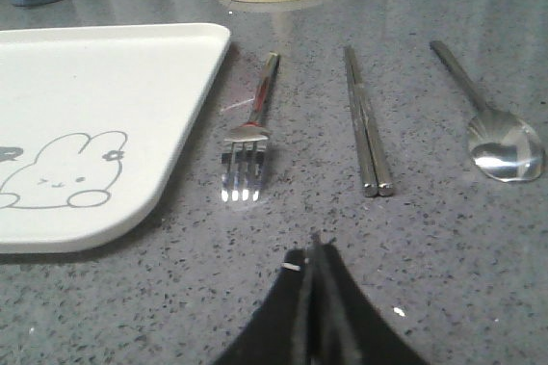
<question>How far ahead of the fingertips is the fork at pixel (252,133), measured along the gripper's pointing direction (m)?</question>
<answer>0.140 m ahead.</answer>
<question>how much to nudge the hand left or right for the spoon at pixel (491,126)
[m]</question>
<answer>About 0.098 m to the right.</answer>
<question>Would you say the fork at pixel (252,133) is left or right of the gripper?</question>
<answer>Easy: left.</answer>
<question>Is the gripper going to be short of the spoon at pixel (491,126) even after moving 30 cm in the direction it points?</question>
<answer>No</answer>
